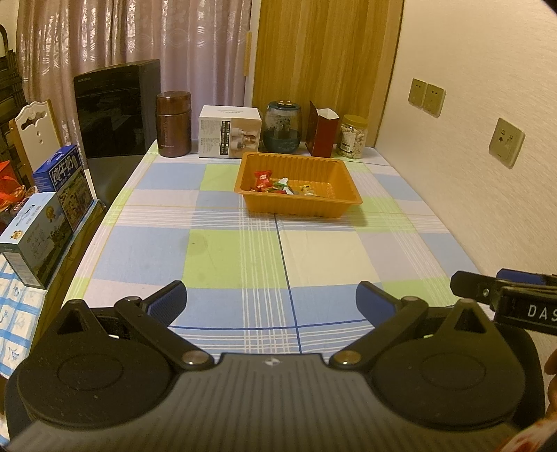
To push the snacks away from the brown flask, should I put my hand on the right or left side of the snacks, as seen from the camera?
left
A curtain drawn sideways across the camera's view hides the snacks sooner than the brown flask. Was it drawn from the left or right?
right
